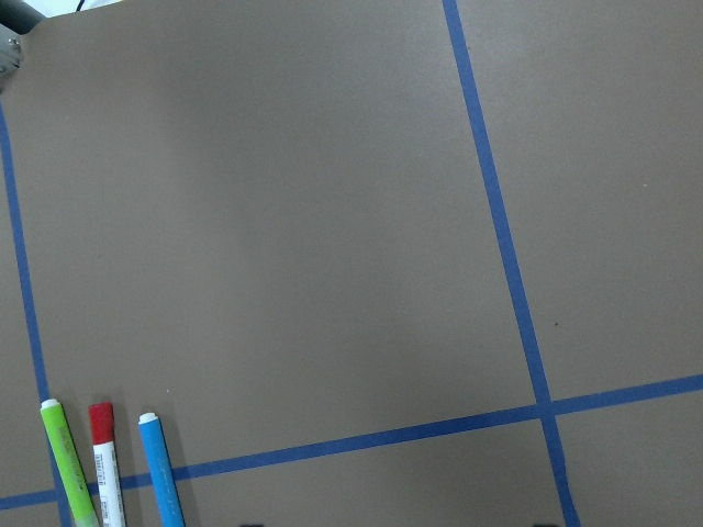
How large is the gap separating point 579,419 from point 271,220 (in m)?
0.269

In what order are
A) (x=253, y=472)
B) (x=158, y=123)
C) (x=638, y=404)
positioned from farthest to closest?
1. (x=158, y=123)
2. (x=253, y=472)
3. (x=638, y=404)

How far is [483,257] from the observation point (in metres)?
0.371

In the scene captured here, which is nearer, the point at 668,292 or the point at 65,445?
the point at 668,292

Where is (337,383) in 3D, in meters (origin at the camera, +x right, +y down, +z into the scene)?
(-0.011, 0.093, 0.384)

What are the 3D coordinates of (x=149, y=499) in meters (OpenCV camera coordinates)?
(-0.162, 0.191, 0.406)

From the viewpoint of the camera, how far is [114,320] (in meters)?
0.421

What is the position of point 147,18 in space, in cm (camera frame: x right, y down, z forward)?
(-17.5, -20.9, 43.2)

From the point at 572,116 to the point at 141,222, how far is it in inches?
13.69

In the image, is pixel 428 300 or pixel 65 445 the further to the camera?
pixel 65 445

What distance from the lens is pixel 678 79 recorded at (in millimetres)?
355

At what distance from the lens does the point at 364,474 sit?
37.7cm

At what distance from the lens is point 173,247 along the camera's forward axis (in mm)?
416

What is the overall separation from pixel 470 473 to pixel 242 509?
0.581 feet

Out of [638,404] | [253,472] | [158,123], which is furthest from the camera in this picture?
[158,123]

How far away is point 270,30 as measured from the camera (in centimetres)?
41.2

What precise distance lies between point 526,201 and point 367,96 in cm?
14.5

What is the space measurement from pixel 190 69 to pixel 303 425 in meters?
0.304

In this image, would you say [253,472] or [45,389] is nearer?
[253,472]

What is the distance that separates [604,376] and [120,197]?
0.402 meters

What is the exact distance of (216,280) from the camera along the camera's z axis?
1.335 feet

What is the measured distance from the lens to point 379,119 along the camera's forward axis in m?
0.392

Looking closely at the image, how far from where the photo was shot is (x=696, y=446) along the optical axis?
339 millimetres
